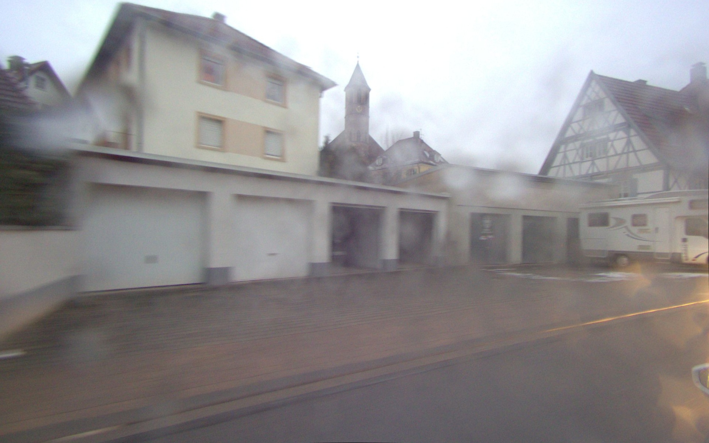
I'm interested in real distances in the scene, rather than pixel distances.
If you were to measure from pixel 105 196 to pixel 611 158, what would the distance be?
2484 cm

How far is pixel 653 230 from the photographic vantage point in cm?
1449

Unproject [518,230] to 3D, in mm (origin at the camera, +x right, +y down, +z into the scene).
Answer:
(7309, 261, 16478)

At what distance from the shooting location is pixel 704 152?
21.1 m

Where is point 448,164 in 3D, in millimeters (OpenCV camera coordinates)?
(3641, -2297, 14549)

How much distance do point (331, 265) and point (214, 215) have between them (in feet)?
15.7

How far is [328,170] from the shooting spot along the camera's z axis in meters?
19.8

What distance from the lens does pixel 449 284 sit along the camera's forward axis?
351 inches

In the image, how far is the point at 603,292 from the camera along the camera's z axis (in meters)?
8.14

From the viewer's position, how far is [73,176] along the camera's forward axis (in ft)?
22.2

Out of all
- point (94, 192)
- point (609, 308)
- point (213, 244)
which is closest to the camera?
point (609, 308)

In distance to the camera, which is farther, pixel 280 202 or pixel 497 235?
pixel 497 235

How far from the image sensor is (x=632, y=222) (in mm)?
14870

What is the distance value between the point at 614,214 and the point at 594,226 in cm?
99

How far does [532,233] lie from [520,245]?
106 centimetres

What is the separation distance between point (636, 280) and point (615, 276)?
54 centimetres

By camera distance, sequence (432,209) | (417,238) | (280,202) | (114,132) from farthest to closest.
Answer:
(114,132) → (417,238) → (432,209) → (280,202)

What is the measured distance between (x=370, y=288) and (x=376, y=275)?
2246mm

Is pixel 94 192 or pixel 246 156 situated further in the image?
pixel 246 156

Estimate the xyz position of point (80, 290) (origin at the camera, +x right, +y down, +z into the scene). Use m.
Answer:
(-5.34, 1.22, 7.01)

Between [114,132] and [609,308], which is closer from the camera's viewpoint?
[609,308]

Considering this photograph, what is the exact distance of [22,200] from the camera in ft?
15.5

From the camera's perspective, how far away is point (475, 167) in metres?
15.4
